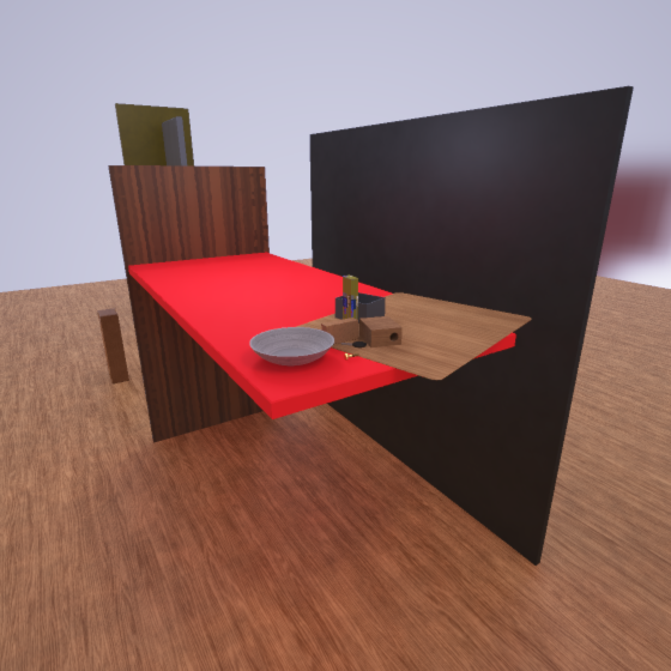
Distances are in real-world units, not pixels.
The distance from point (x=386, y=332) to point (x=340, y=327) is 86 millimeters.
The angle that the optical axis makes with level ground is 20°.
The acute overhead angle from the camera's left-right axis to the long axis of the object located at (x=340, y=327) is 31°.
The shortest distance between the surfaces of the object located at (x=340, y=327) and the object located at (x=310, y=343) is 8 millimeters.
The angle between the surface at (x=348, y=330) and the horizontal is 90°.
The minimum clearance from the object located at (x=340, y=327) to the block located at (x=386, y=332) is 9 millimeters.
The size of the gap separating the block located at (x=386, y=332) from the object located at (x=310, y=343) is 75 millimeters.
